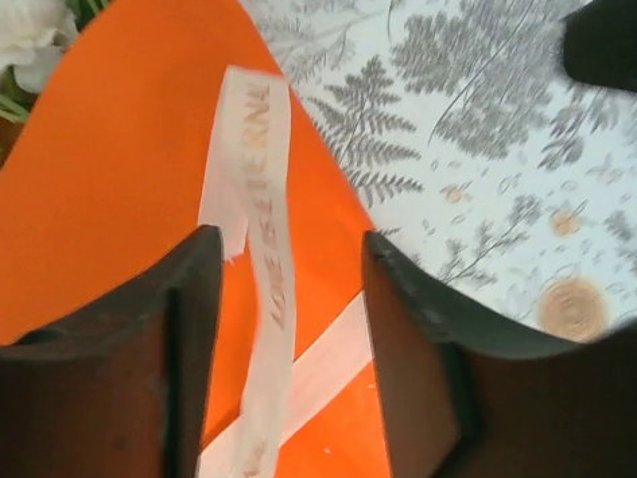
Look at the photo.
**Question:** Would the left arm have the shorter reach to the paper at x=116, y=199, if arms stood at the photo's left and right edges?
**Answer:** Yes.

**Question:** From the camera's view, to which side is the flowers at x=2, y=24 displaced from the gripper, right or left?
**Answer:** Left.

